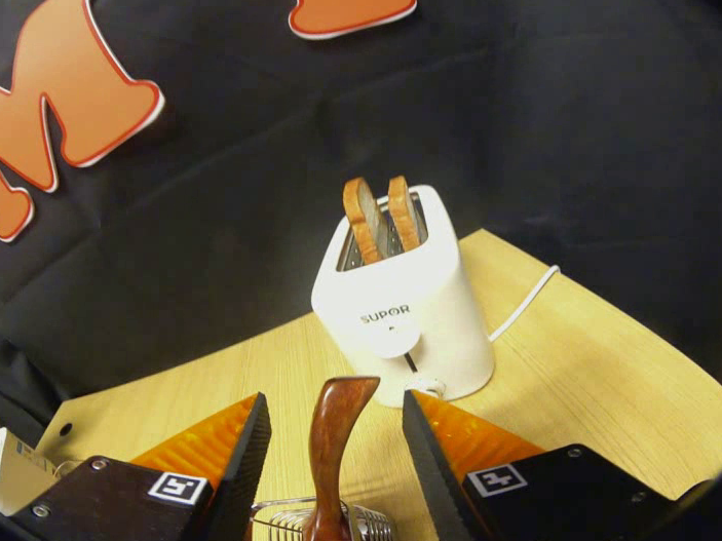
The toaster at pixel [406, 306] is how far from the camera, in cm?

21.7 cm.

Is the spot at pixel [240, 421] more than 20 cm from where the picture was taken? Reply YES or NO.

NO.

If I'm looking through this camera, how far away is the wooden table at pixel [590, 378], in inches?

9.2 in.

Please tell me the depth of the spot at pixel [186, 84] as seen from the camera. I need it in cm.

25.9 cm.

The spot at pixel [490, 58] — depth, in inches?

12.5 in.

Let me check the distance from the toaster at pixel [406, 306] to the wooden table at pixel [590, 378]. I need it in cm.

20.2 cm.

